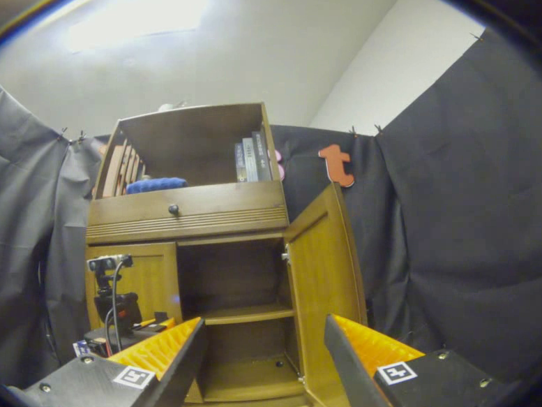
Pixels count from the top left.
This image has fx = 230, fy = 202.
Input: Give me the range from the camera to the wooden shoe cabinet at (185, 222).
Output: 51.5 centimeters
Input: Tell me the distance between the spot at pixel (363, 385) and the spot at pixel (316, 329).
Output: 34.5 centimeters
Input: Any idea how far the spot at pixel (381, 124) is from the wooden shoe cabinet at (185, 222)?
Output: 149.7 centimeters
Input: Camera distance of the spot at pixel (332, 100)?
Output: 211.4 centimeters
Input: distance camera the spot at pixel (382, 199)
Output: 108.9 centimeters
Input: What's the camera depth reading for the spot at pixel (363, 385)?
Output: 6.1 centimeters
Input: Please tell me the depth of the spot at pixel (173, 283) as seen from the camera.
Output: 44.9 centimeters
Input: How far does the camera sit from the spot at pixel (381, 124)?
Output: 137.7 centimeters
